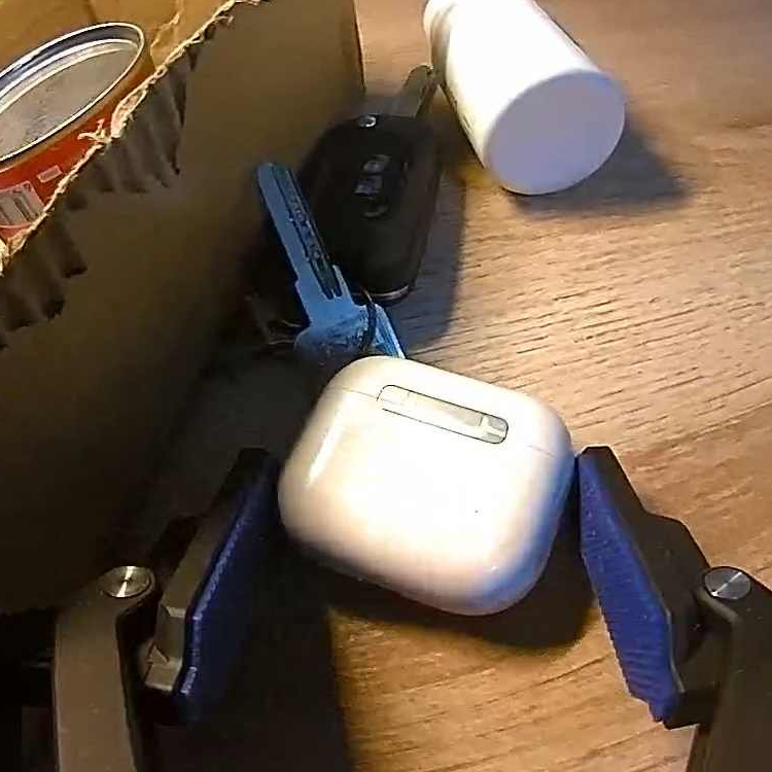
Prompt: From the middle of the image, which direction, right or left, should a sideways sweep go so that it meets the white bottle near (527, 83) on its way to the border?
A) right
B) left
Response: A

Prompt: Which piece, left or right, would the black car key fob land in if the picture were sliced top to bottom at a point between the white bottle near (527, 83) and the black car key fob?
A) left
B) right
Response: A

